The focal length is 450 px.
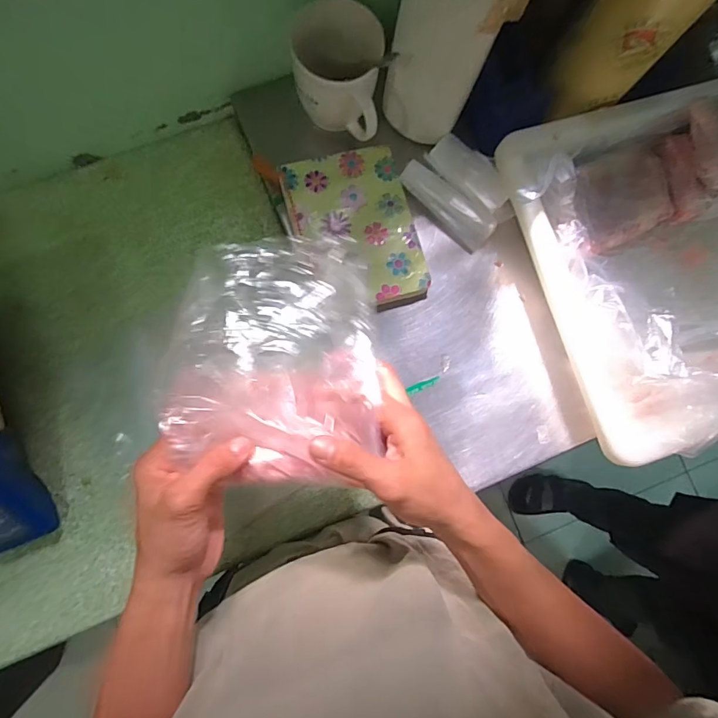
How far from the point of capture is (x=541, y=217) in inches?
20.79

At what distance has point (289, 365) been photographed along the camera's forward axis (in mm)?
367

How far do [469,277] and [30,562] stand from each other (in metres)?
0.652

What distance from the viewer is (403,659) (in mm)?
301

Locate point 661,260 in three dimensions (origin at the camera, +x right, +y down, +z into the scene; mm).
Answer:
(396, -128, 585)

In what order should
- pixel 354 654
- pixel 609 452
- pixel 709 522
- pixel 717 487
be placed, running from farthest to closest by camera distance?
pixel 717 487 → pixel 709 522 → pixel 609 452 → pixel 354 654

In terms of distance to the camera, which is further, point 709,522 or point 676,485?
point 676,485

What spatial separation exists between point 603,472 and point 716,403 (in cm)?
105.4

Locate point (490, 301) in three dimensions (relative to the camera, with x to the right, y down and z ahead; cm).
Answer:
(17.2, -7.5, 58.7)

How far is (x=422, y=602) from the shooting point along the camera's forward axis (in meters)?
0.350

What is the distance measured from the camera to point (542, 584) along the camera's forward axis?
1.100 feet

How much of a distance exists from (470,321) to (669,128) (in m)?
0.354

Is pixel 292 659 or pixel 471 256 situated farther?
pixel 471 256

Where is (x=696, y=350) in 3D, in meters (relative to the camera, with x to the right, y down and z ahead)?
(0.441, -0.011, 0.586)

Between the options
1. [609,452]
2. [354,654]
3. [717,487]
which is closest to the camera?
[354,654]

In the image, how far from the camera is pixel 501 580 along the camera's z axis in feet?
1.102

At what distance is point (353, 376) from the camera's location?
34.9 cm

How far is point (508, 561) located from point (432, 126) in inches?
19.60

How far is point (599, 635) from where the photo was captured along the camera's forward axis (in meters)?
0.329

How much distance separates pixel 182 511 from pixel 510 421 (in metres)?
0.414

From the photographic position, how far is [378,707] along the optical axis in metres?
0.263

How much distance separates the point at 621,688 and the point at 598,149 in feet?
1.894

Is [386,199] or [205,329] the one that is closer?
[205,329]
